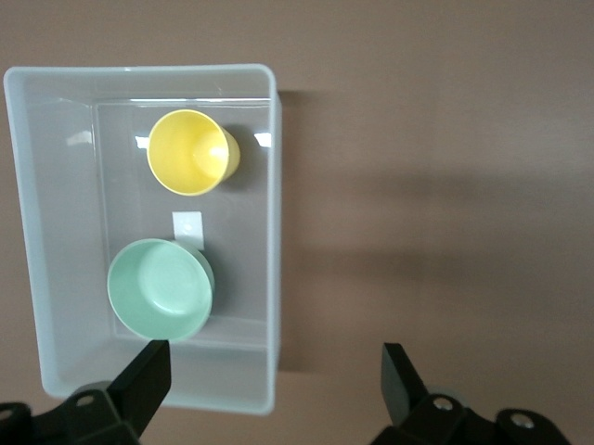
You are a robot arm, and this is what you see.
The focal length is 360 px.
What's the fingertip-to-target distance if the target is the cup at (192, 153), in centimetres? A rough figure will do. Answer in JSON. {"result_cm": 30}
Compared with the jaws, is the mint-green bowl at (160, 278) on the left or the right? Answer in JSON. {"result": "left"}
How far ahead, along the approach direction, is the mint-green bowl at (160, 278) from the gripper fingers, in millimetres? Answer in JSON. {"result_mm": 274}
